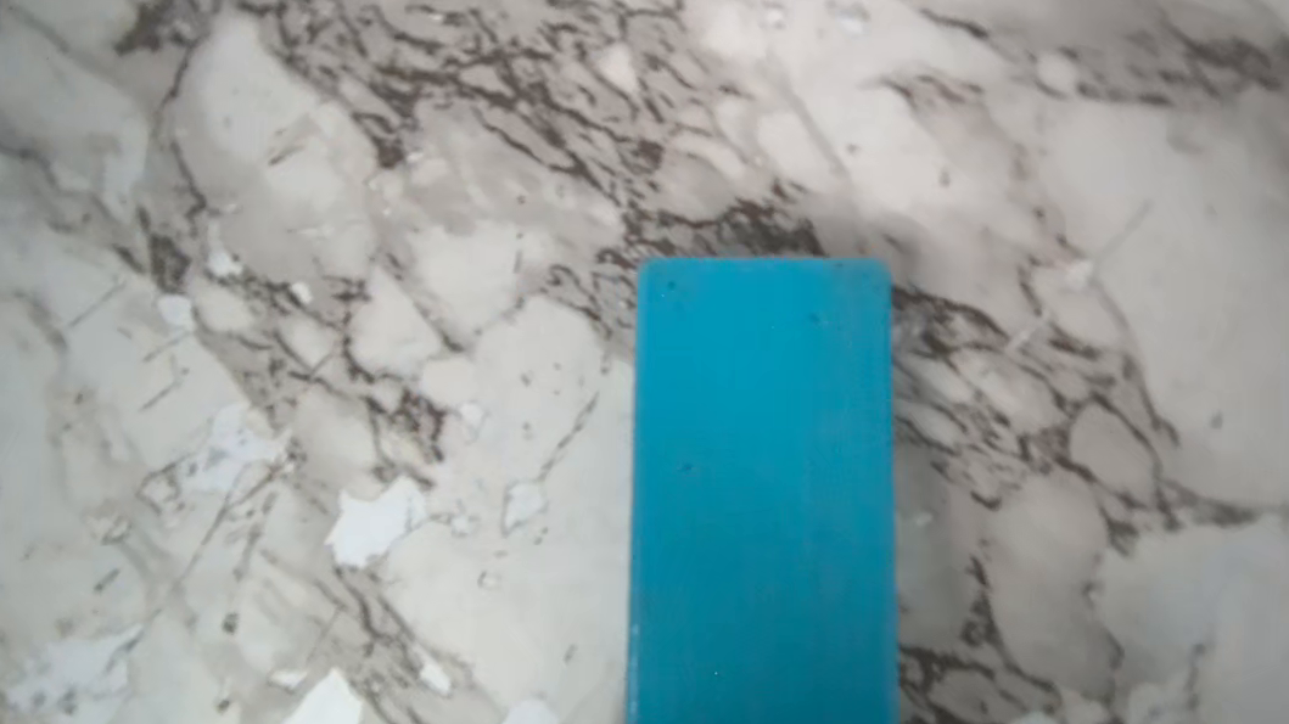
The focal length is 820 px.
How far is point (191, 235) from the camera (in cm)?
11.2
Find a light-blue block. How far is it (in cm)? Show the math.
Pixel: (763, 587)
Endpoints: (629, 665), (895, 665)
Span in pixels = 895 − 629 = 266 px
Actual span ≈ 2.8 cm
Depth = focal length × actual span / span in pixels = 820 × 2.8 / 266 = 8.6 cm
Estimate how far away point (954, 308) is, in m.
0.107
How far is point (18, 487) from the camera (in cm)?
10.8
